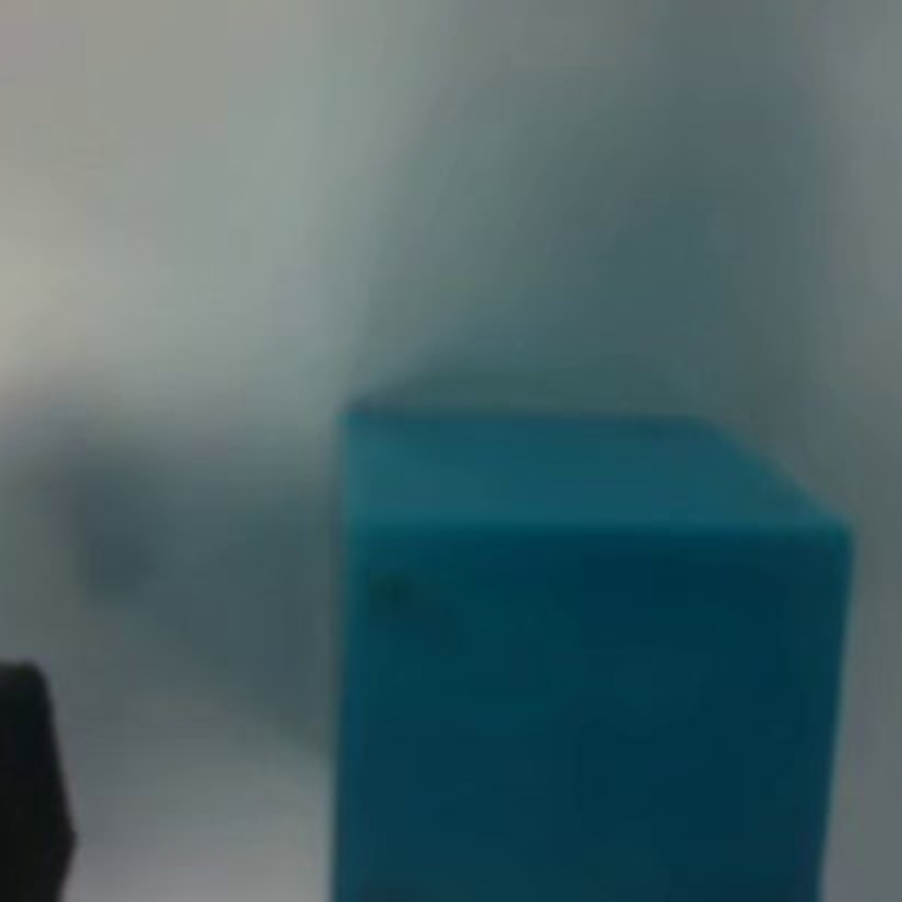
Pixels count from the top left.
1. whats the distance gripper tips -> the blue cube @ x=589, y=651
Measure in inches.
The gap is 0.8 in.
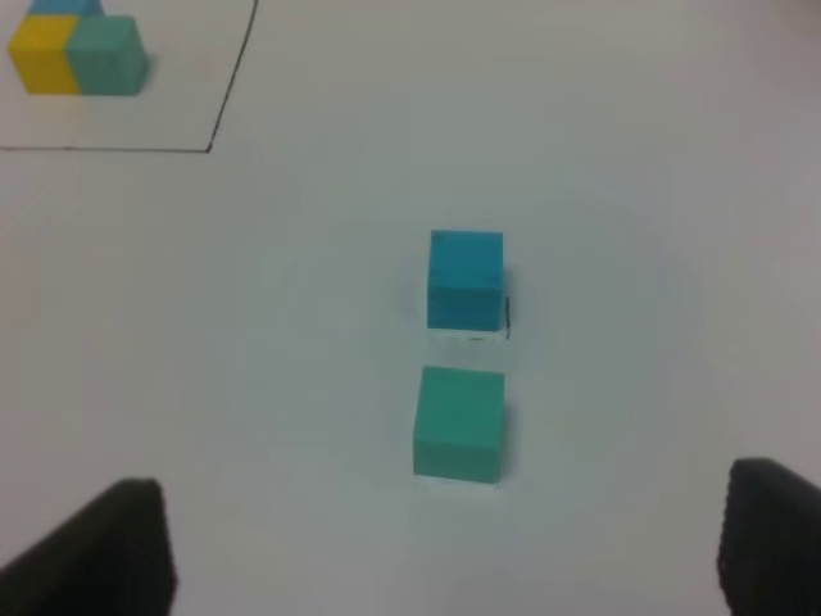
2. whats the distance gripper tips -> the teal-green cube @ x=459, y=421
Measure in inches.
The gap is 9.8 in.
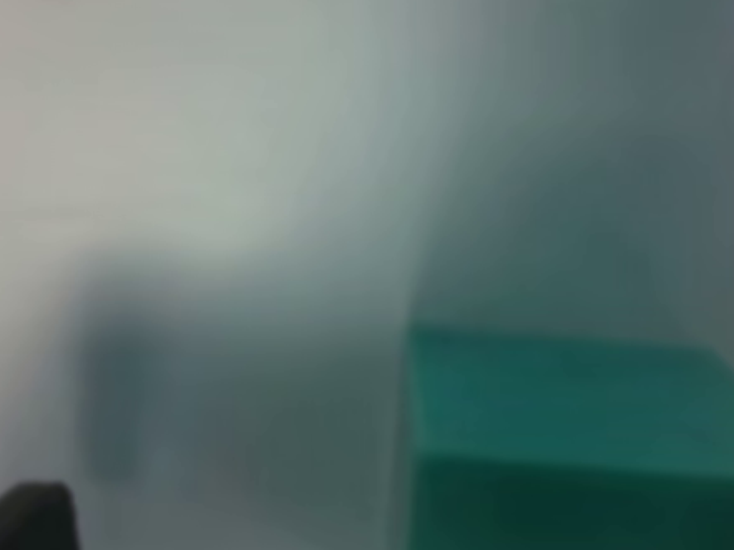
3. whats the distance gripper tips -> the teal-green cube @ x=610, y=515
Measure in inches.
The gap is 1.2 in.
